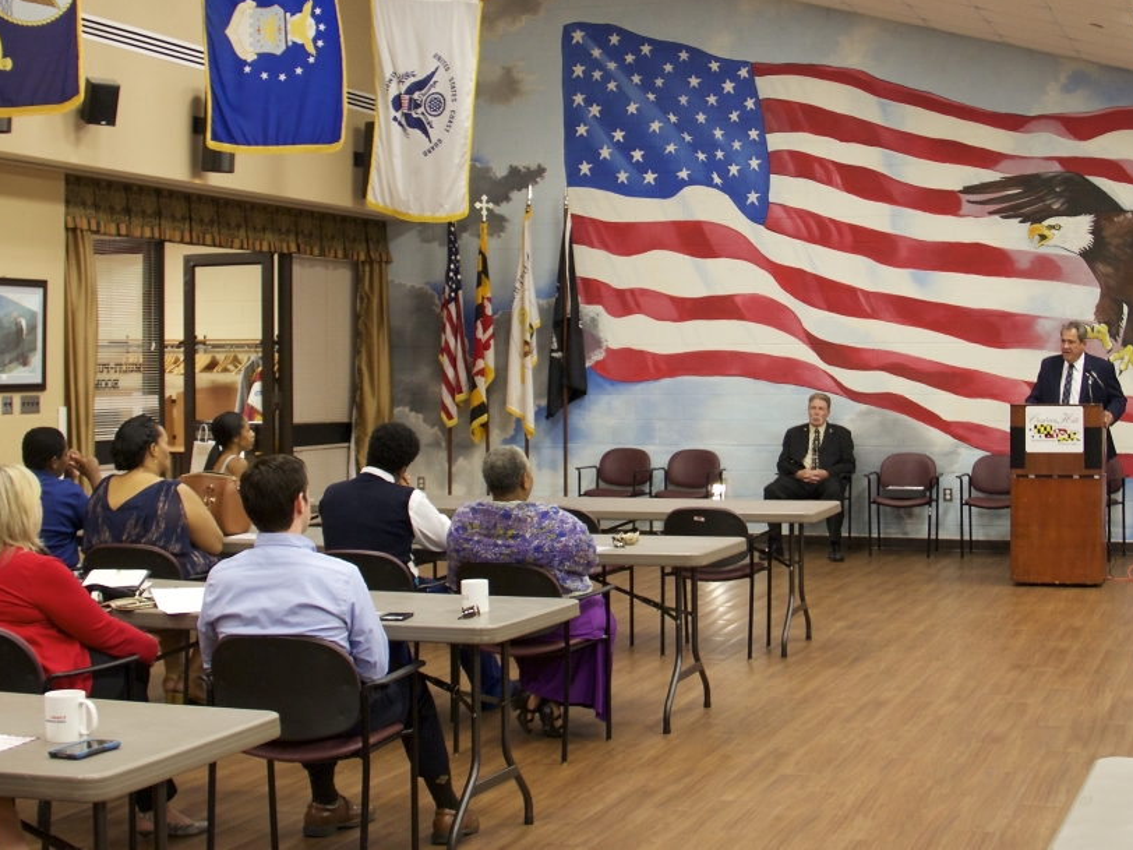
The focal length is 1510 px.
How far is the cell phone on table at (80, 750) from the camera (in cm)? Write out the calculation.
Edges: (50, 757), (119, 741)
Real size: about 12.8 cm
Size in pixels = sqrt((119 - 50)^2 + (757 - 741)^2) = 71 px
Depth = focal length * real size / size in pixels = 1510 * 12.8 / 71 = 272.2 cm
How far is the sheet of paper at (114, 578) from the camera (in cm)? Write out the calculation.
Edges: (84, 578), (145, 578)
Real size: about 19.0 cm
Size in pixels = 145 - 84 = 61 px
Depth = focal length * real size / size in pixels = 1510 * 19.0 / 61 = 470.3 cm
